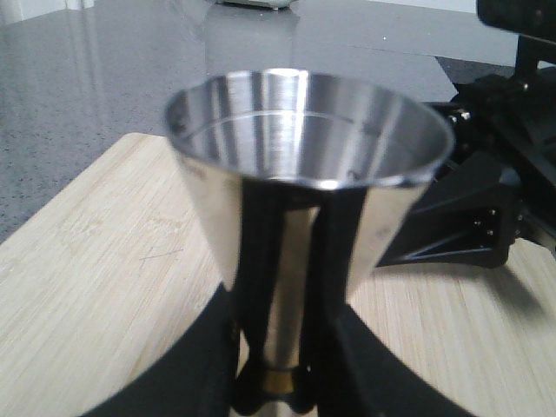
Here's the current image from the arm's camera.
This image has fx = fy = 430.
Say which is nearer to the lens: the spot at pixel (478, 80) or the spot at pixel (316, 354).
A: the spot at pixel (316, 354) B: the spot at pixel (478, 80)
A
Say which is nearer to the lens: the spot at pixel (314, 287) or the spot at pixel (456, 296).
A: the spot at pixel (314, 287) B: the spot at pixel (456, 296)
A
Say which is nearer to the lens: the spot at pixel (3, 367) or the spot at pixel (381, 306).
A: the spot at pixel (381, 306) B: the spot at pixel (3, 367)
B
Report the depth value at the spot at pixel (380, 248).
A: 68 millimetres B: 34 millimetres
A
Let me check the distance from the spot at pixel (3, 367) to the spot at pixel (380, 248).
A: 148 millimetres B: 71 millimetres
A
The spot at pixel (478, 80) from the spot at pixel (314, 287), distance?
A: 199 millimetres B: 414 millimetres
A
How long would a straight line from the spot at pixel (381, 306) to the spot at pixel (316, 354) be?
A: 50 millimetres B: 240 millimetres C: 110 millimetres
C
